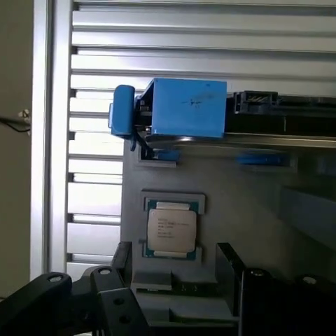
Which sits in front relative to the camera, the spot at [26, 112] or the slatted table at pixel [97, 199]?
slatted table at pixel [97, 199]
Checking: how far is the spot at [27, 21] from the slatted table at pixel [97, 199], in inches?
43.6
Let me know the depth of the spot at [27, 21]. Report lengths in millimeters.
1047
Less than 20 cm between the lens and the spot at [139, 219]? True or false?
False
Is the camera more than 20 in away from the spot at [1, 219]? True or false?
True
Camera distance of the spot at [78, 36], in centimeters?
24.8
